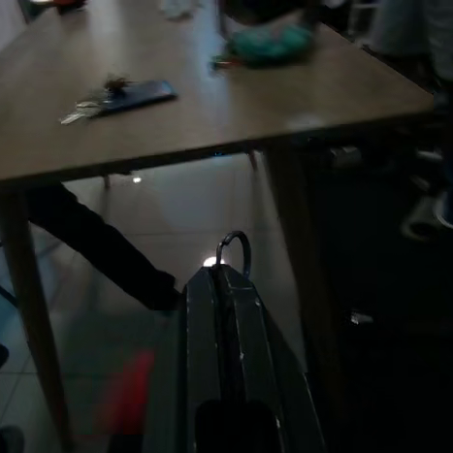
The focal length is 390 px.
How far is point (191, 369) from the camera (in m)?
0.07
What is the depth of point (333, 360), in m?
0.69
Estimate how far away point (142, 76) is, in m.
0.52
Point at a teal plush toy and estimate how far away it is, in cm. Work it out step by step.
Position in the image: (257, 46)
Endpoints: (228, 49), (311, 42)
Size in the image = sqrt((311 - 228)**2 + (49 - 42)**2) = 83 px
Real size ~ 10.7 cm
Distance = focal length * real size / size in the image = 390 * 10.7 / 83 = 50.3 cm
